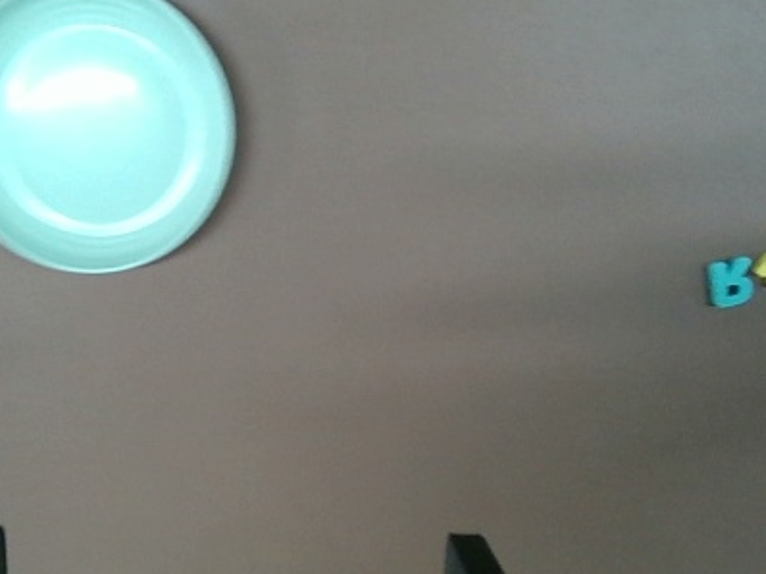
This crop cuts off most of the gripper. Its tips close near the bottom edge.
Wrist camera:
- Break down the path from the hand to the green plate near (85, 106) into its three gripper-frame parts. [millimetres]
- left by 122 mm, up by 157 mm and forward by 373 mm
